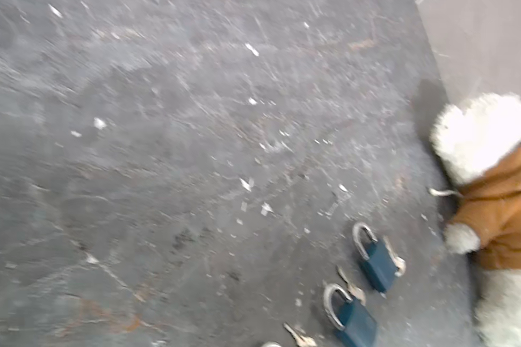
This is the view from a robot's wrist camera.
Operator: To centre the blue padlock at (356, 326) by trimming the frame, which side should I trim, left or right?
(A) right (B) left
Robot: (B)
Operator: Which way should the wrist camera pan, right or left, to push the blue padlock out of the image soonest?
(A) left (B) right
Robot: (A)
